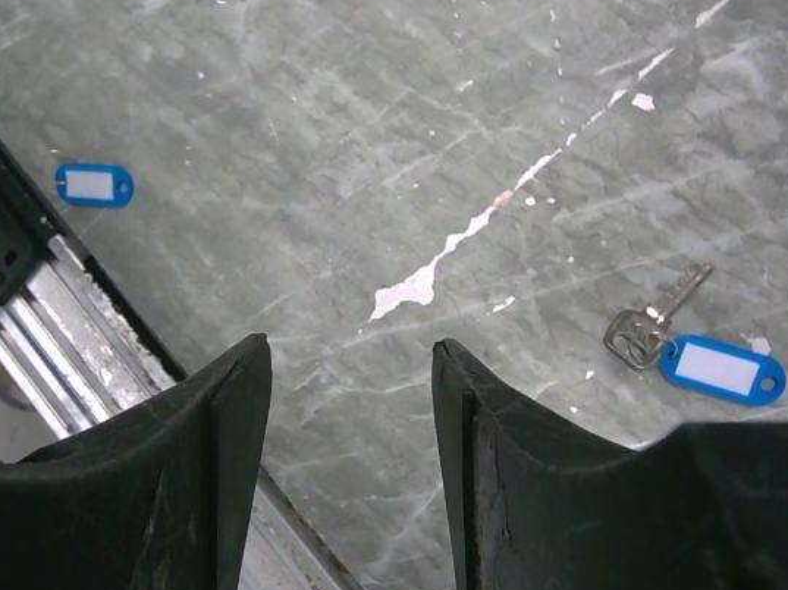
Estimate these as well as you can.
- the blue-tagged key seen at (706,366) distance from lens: 239mm
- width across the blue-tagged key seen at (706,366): 22mm
